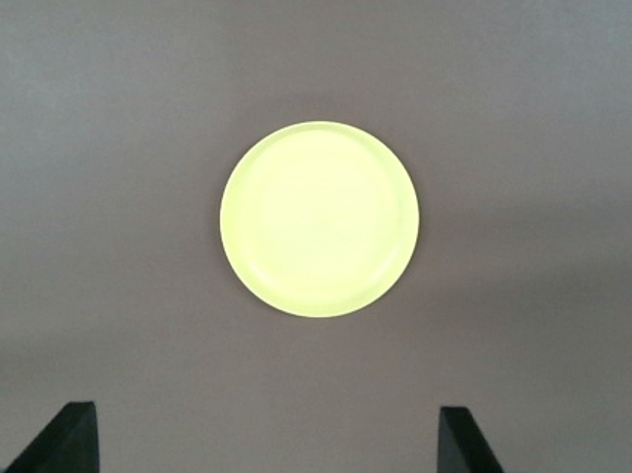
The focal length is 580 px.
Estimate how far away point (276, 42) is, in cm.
53.2
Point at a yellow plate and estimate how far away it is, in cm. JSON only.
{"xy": [319, 204], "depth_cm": 54.6}
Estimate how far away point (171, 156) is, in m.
0.543
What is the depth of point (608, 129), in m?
0.549
